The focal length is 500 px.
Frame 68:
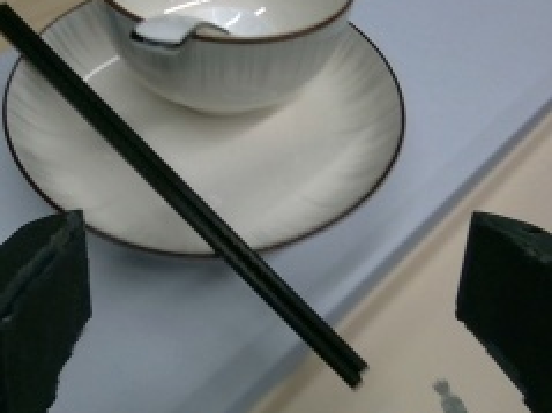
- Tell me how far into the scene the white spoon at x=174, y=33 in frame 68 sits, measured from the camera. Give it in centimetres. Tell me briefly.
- Somewhere near 16.0 cm.
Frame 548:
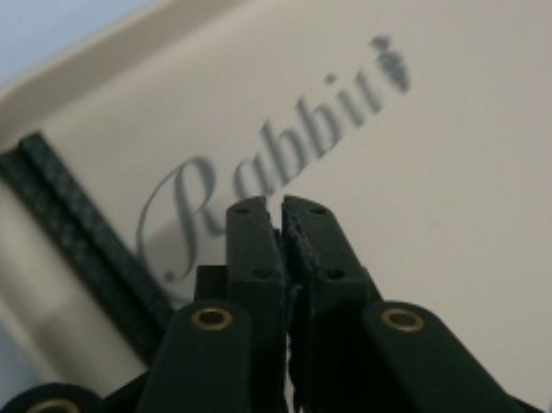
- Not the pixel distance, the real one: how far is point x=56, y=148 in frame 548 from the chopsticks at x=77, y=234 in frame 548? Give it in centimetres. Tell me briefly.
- Best guess: 2.5 cm.
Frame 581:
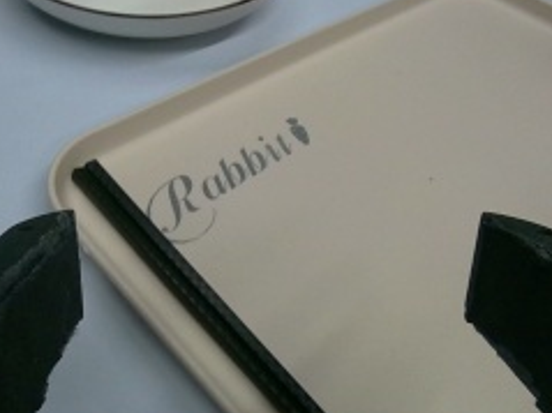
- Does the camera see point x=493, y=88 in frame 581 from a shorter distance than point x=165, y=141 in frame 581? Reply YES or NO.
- NO
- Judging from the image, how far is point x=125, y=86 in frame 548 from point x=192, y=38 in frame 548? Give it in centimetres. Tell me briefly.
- Roughly 2.5 cm in a straight line.
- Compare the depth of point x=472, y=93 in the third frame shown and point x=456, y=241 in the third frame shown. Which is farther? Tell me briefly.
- point x=472, y=93 in the third frame shown
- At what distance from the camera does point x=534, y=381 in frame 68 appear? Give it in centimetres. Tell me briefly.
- The depth is 8.2 cm.
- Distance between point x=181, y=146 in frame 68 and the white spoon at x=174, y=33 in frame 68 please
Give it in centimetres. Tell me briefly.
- Somewhere around 8.6 cm.
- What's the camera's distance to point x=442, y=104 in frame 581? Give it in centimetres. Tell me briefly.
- It's 30.2 cm away.
